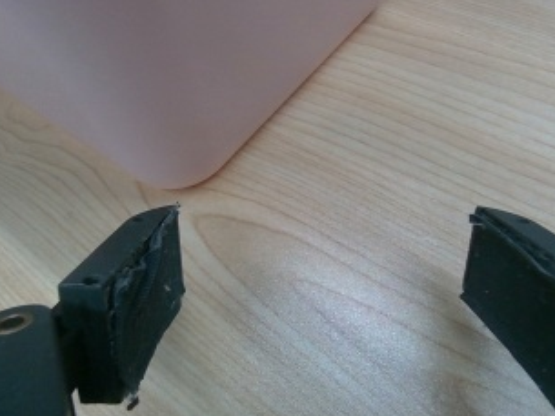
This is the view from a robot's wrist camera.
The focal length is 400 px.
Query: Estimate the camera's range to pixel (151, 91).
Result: Roughly 10.6cm.
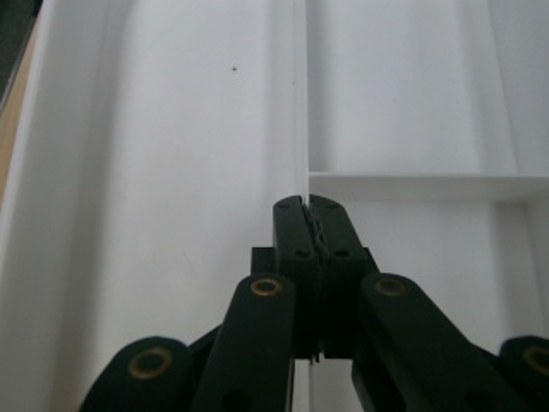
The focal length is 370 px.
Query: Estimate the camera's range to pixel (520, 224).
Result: Roughly 19.9cm.
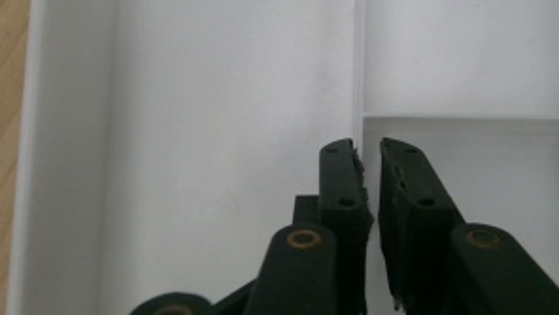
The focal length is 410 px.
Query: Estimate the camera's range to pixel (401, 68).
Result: Roughly 14.3cm.
